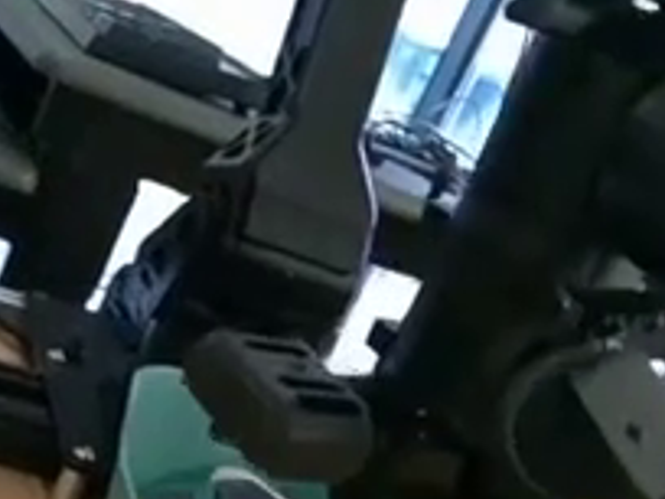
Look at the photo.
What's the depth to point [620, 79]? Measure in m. 0.290 m.
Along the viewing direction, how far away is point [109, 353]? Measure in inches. 22.2 in.
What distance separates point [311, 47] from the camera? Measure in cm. 45.9 cm.
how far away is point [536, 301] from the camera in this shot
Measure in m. 0.308 m.
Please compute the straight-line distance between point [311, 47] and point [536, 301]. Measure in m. 0.192 m.
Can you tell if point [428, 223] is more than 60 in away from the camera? No.
